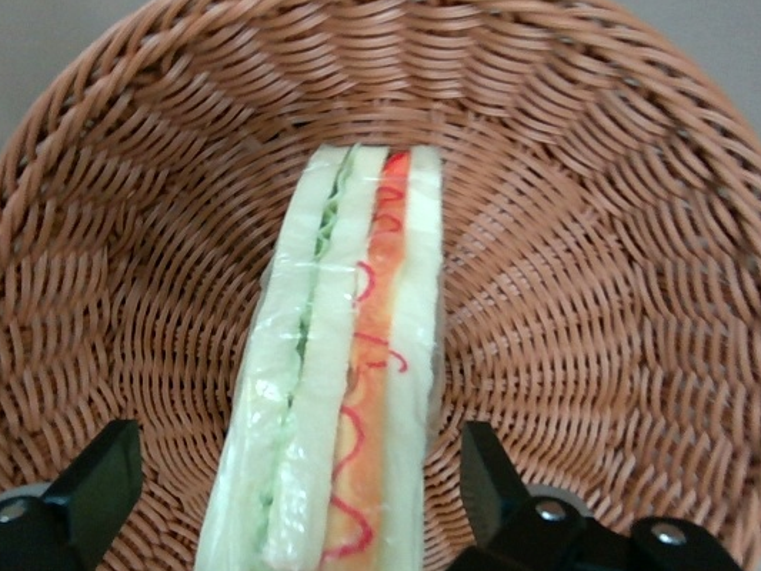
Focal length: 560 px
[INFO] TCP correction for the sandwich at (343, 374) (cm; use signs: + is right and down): (1.1, -2.4)
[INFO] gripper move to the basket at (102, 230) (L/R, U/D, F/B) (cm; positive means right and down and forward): (-8.2, -5.2, 5.9)
